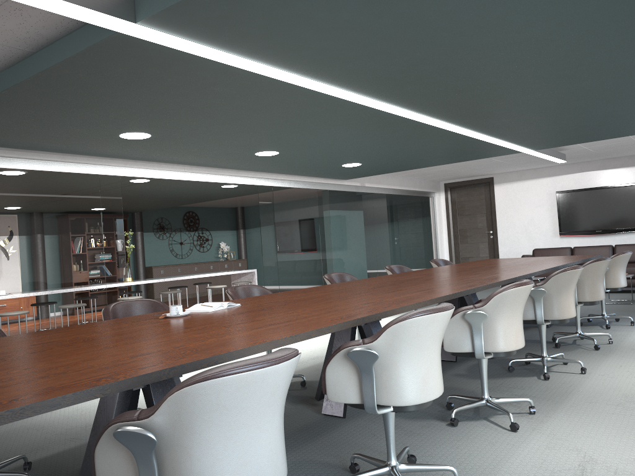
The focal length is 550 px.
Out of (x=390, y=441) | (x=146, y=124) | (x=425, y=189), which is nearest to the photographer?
(x=390, y=441)

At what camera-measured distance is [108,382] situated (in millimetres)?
1419

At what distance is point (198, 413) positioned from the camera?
1.26 meters

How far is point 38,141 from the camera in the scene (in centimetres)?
449

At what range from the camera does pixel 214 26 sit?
96.7 inches

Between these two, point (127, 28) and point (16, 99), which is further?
point (16, 99)

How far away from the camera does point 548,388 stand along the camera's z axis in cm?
356

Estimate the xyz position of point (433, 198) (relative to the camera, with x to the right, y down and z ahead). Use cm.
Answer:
(239, -81, 1132)

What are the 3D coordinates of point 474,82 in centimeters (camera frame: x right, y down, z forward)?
(104, -103, 364)

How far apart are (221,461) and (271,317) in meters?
1.27

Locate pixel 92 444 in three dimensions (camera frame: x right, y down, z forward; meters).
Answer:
(-0.87, 0.79, 2.11)

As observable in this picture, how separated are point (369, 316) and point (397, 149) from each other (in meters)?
3.97

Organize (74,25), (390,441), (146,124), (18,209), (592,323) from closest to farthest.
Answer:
(390,441) → (74,25) → (146,124) → (18,209) → (592,323)

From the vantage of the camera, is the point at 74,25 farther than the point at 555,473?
Yes

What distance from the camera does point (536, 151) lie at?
6980mm

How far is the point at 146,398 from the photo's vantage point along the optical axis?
7.06 feet

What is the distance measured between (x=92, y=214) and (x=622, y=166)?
8.48m

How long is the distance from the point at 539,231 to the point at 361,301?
8.26 meters

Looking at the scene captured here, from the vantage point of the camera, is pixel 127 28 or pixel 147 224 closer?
pixel 127 28

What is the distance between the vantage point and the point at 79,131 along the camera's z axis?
424 centimetres

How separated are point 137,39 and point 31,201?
300 centimetres

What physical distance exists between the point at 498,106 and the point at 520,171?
651cm

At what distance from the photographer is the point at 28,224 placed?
4.89m
